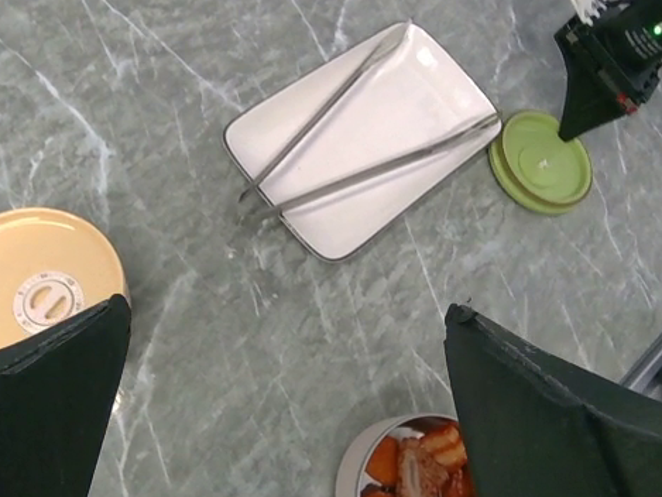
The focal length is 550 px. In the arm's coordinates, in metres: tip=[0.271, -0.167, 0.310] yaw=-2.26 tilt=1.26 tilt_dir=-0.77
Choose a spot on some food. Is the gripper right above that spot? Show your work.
Food: at (442, 442)
Spot straight below the gripper: (209, 409)
Offset right in the image ≈ 0.170 m
Offset up in the image ≈ -0.022 m
Image right, in the arm's axes = (cos(yaw), sin(yaw)) = (cos(-2.26), sin(-2.26)) = (-0.636, -0.772)
Image up, in the arm's axes = (-sin(yaw), cos(yaw)) = (0.772, -0.636)
Move = offset right · image right + offset up · image up = 0.170 · (-0.636, -0.772) + (-0.022) · (0.772, -0.636) = (-0.125, -0.117) m
New position = tip + move = (0.271, -0.167) + (-0.125, -0.117) = (0.146, -0.284) m
Length of the move = √((-0.125)² + (-0.117)²) = 0.171 m
Lined up (within 0.02 m)? 0.171 ≥ 0.02, so no
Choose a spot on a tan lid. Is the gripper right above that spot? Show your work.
Tan lid: at (24, 268)
Spot straight below the gripper: (209, 409)
Offset right in the image ≈ -0.130 m
Offset up in the image ≈ 0.078 m
Image right, in the arm's axes = (cos(yaw), sin(yaw)) = (cos(-2.26), sin(-2.26)) = (-0.636, -0.772)
Image up, in the arm's axes = (-sin(yaw), cos(yaw)) = (0.772, -0.636)
Move = offset right · image right + offset up · image up = -0.130 · (-0.636, -0.772) + 0.078 · (0.772, -0.636) = (0.143, 0.051) m
New position = tip + move = (0.271, -0.167) + (0.143, 0.051) = (0.414, -0.116) m
Length of the move = √(0.143² + 0.051²) = 0.152 m
Lined up (within 0.02 m)? 0.152 ≥ 0.02, so no
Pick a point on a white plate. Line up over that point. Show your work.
White plate: at (404, 103)
Spot straight below the gripper: (209, 409)
Offset right in the image ≈ 0.159 m
Offset up in the image ≈ 0.281 m
Image right, in the arm's axes = (cos(yaw), sin(yaw)) = (cos(-2.26), sin(-2.26)) = (-0.636, -0.772)
Image up, in the arm's axes = (-sin(yaw), cos(yaw)) = (0.772, -0.636)
Move = offset right · image right + offset up · image up = 0.159 · (-0.636, -0.772) + 0.281 · (0.772, -0.636) = (0.116, -0.301) m
New position = tip + move = (0.271, -0.167) + (0.116, -0.301) = (0.387, -0.468) m
Length of the move = √(0.116² + (-0.301)²) = 0.323 m
Already lined up (within 0.02 m)? 0.323 ≥ 0.02, so no
